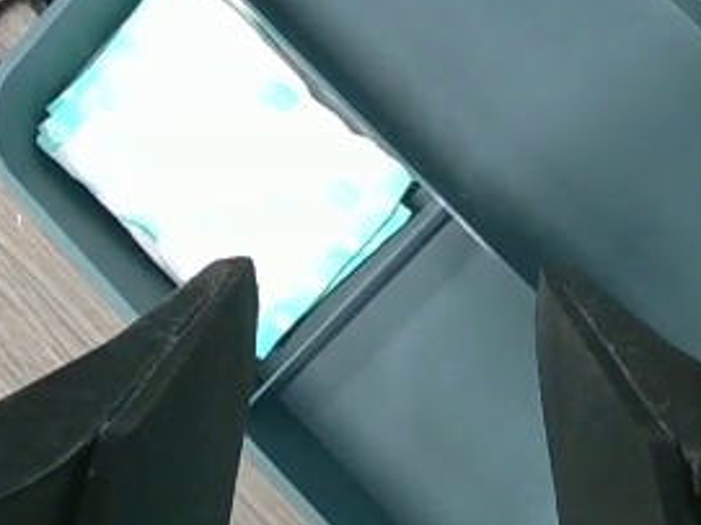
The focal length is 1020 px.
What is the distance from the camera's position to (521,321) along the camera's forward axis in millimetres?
261

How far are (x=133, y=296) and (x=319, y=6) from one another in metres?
0.09

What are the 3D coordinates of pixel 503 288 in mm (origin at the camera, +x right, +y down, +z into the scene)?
(39, 6, 261)

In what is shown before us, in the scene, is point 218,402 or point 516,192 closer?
point 218,402

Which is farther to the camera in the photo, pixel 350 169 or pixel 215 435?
pixel 350 169

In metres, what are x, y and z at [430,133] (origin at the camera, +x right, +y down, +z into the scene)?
(0.021, -0.034, 0.262)

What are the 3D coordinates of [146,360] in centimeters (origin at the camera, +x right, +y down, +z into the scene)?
(-2.1, 1.0, 10.6)

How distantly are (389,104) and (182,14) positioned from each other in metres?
0.06

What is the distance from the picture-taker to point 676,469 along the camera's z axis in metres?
0.08

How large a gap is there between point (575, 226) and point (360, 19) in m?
0.08

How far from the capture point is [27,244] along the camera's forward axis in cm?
29.8

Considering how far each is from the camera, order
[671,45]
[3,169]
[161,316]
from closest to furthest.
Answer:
[161,316] → [671,45] → [3,169]

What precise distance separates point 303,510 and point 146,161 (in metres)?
0.10

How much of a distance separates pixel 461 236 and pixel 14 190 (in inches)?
4.55

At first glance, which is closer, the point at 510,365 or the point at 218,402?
the point at 218,402

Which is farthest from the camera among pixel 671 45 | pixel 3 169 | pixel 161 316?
pixel 3 169

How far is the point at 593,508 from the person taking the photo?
10.7 cm

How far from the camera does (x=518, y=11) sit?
0.25 metres

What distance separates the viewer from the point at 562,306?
126mm

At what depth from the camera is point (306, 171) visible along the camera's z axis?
0.865ft

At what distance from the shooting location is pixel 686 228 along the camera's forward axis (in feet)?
0.81

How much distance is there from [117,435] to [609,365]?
48 millimetres

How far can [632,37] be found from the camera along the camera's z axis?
9.71 inches
